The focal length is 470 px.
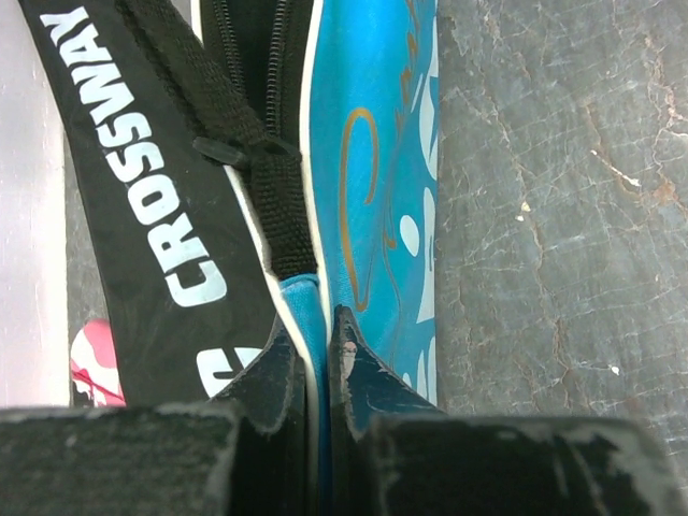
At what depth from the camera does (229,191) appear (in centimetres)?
38.2

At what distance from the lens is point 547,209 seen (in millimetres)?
295

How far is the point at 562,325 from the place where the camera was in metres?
0.291

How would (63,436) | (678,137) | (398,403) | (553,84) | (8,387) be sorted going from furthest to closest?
1. (8,387)
2. (553,84)
3. (678,137)
4. (398,403)
5. (63,436)

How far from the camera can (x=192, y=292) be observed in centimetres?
37.6

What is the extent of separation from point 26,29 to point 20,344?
35.9cm

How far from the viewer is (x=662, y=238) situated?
0.268 m

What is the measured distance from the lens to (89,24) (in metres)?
0.455

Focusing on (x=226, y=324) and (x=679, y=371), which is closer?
(x=679, y=371)

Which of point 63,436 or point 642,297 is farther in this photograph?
point 642,297

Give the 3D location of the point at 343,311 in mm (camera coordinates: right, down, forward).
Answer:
(0, 15, 129)

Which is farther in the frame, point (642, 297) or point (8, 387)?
point (8, 387)

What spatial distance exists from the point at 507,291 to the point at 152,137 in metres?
0.331

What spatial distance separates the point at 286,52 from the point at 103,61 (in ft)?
1.380

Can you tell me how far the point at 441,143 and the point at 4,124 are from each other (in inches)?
18.83

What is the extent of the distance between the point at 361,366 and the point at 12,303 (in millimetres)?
550

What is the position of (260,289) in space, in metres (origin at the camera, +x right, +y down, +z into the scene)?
(-0.065, 0.025, 0.361)

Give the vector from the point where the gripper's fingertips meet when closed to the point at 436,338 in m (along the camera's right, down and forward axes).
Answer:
(0.072, 0.037, 0.178)

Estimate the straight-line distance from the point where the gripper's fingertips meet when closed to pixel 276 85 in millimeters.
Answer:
72

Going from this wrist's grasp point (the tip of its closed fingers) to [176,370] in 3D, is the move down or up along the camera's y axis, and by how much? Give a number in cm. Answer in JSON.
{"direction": "down", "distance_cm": 7.3}

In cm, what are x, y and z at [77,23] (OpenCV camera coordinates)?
(-27.1, -23.9, 46.0)

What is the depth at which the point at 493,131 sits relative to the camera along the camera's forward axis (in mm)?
308

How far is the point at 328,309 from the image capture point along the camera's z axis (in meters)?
0.111

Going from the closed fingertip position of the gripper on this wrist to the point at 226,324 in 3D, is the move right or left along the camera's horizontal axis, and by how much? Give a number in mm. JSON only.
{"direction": "left", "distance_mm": 87}

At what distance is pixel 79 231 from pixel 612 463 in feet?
1.888

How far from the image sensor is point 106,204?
1.379 feet

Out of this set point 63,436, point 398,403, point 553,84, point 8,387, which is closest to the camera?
point 63,436
